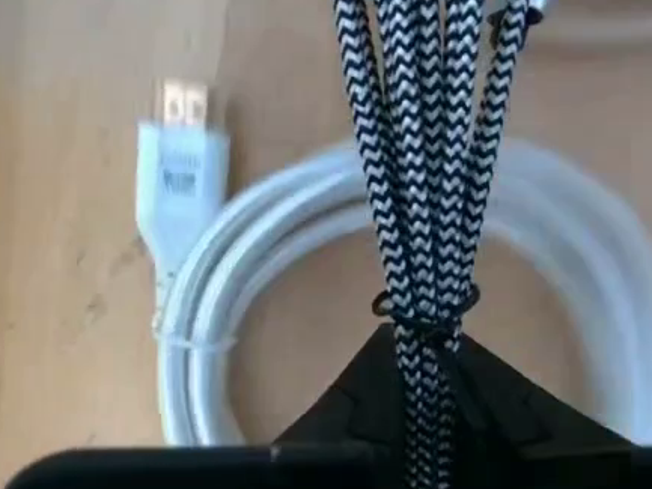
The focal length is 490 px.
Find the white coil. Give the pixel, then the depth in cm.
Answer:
(592, 252), 12.5 cm

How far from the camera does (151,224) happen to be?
0.418 ft

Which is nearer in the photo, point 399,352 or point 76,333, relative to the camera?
point 399,352

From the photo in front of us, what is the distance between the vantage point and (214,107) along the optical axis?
126 millimetres

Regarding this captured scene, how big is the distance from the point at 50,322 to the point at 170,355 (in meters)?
0.036

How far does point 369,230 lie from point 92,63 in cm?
8.0

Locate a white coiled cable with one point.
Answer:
(246, 282)

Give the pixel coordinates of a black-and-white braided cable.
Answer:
(428, 160)

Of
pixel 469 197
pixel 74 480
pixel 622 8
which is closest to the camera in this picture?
pixel 74 480

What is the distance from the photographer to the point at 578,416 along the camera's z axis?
0.062m

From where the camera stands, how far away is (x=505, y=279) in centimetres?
12.8

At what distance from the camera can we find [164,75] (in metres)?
0.126

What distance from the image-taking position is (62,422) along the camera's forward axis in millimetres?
138

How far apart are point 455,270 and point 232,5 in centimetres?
8.8

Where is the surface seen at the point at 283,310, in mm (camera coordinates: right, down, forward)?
(-11, 18, 132)

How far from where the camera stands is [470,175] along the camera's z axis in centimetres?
7.9

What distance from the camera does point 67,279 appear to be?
0.133m

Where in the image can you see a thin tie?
[422, 306]

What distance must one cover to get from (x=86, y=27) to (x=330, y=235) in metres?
0.078

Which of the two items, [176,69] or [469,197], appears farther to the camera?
[176,69]

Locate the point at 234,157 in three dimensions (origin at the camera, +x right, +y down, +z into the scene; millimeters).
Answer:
(-23, -22, 128)
